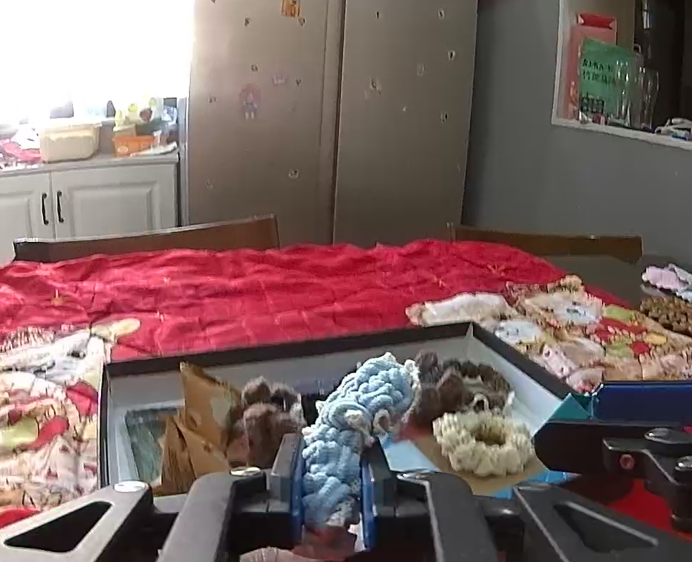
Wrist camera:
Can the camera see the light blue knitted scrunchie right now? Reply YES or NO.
YES
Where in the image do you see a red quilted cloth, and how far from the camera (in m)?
(229, 295), 0.602 meters
